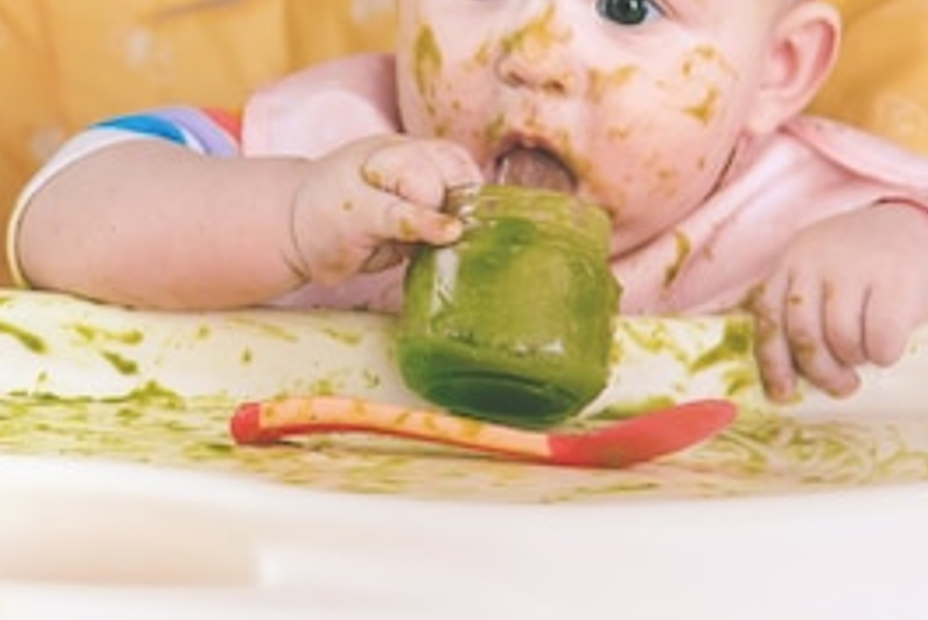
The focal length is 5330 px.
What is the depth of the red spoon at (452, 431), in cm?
133.8
